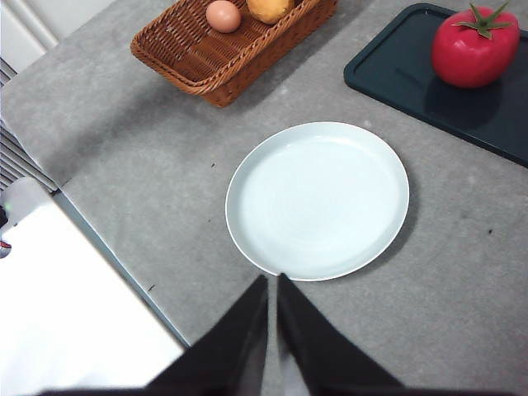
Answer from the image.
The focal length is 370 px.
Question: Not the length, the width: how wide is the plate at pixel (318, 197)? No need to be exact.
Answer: 183 mm.

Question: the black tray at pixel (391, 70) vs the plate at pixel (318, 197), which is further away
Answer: The black tray.

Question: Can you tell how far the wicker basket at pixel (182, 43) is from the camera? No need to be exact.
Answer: 569 mm.

